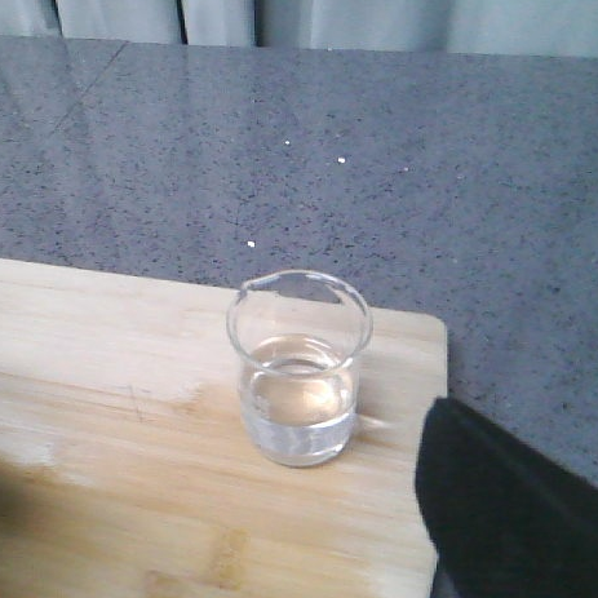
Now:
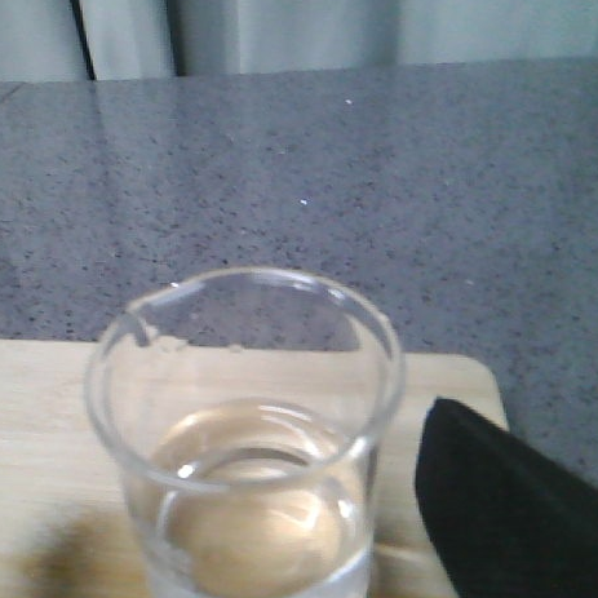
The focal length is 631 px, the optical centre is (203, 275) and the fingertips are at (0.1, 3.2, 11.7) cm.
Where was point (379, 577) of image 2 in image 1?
[357, 428]
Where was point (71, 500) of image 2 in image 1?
[194, 376]
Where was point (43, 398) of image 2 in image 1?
[174, 318]
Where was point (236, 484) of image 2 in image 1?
[290, 373]
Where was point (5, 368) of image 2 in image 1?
[149, 297]
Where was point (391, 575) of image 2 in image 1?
[367, 430]
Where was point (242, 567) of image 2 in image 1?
[288, 414]
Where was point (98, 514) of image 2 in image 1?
[209, 385]
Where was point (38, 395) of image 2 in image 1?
[170, 316]
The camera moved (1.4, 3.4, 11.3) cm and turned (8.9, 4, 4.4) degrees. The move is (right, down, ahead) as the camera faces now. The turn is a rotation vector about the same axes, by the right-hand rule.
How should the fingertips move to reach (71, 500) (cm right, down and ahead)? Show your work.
Match in image 1: (194, 376)
Lens distortion: small
With the camera's turn undone = (194, 376) rotated by (-8.9, -4, -4.4) degrees = (161, 483)
Parallax in x = 161 − 71 = 90 px
Pixels from centre = 161 − 203 = -42 px
Depth = (focal length × move right − pixels from centre × move ahead) ÷ parallax = (631 × 1.4 − (-42) × 11.3) ÷ 90 = (883.4 − (-474.6)) ÷ 90 = 1358 ÷ 90 = 15.1 cm
Right of the camera = (x − centre x) × depth ÷ focal length = (71 − 203) × 15.1 ÷ 631 = -3.2 cm
Down from the camera = (y − centre y) × depth ÷ focal length = (500 − 275) × 15.1 ÷ 631 = 5.4 cm
Offset = (right, down, depth) − fingertips = (-3.2, 5.4, 15.1) − (0.1, 3.2, 11.7) = (-3.3, 2.2, 3.4) cm
Between the fingers? no
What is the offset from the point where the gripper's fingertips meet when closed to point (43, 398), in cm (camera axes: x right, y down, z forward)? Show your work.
Match in image 1: (174, 318)
Lens distortion: small
With the camera's turn undone = (174, 318) rotated by (-8.9, -4, -4.4) degrees = (136, 423)
Parallax in x = 136 − 43 = 93 px
Pixels from centre = 136 − 203 = -67 px
Depth = (focal length × move right − pixels from centre × move ahead) ÷ parallax = (631 × 1.4 − (-67) × 11.3) ÷ 93 = (883.4 − (-757.1)) ÷ 93 = 1640.5 ÷ 93 = 17.6 cm
Right of the camera = (x − centre x) × depth ÷ focal length = (43 − 203) × 17.6 ÷ 631 = -4.5 cm
Down from the camera = (y − centre y) × depth ÷ focal length = (398 − 275) × 17.6 ÷ 631 = 3.4 cm
Offset = (right, down, depth) − fingertips = (-4.5, 3.4, 17.6) − (0.1, 3.2, 11.7) = (-4.6, 0.2, 5.9) cm
Between the fingers? no
